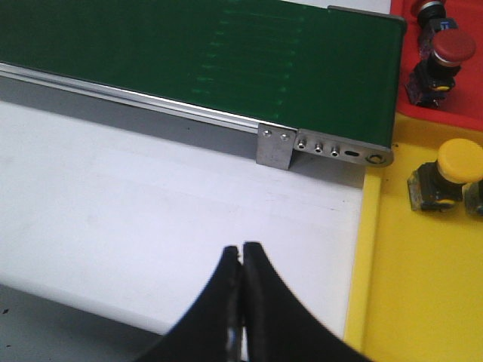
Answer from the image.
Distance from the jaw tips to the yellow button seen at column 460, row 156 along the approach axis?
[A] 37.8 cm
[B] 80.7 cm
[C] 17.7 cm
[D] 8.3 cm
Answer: C
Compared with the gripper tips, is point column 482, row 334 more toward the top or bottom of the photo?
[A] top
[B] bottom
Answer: B
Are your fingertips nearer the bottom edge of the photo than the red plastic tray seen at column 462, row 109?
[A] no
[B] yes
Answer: B
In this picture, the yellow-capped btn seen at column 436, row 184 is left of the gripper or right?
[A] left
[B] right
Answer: B
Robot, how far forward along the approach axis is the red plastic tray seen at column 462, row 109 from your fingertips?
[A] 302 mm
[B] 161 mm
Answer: A
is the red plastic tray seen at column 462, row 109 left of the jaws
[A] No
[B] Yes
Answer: A
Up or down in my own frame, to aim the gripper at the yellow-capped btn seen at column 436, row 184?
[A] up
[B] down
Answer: B
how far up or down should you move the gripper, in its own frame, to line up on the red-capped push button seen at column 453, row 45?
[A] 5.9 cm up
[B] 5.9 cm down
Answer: A
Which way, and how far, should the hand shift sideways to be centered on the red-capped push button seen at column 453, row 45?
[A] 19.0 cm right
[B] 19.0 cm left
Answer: A
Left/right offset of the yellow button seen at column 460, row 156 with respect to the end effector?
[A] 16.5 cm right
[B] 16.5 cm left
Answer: A
